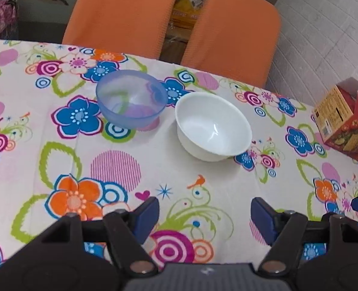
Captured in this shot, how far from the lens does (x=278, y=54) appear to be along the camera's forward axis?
1.03 metres

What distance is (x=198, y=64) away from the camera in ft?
2.82

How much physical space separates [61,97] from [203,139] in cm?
23.4

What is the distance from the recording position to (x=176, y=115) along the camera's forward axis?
28.9 centimetres

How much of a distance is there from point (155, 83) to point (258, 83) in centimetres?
73.3

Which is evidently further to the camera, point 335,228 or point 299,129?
point 299,129

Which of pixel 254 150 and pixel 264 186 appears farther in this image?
pixel 254 150

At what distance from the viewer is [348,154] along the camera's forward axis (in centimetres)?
47.5

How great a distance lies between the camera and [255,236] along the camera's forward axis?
0.27 metres

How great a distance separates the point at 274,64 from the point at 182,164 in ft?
3.34

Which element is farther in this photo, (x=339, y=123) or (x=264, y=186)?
(x=339, y=123)

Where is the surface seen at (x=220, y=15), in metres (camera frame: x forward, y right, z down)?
(0.757, 0.147, -0.505)

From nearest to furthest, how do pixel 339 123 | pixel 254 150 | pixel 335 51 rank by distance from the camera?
pixel 254 150 → pixel 339 123 → pixel 335 51

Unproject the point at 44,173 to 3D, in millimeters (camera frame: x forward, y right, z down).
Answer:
(234, -164, 32)

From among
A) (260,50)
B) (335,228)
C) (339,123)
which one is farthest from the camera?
(260,50)

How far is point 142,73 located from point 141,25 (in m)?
0.51

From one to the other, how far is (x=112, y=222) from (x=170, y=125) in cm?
26.4

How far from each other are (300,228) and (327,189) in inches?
15.19

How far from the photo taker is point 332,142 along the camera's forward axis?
46.0 cm

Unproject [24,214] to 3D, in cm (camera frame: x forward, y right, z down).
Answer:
(19.7, -17.4, 7.4)

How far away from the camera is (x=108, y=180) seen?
259 mm

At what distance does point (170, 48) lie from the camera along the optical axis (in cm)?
103.8

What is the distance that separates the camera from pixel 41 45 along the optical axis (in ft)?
1.19
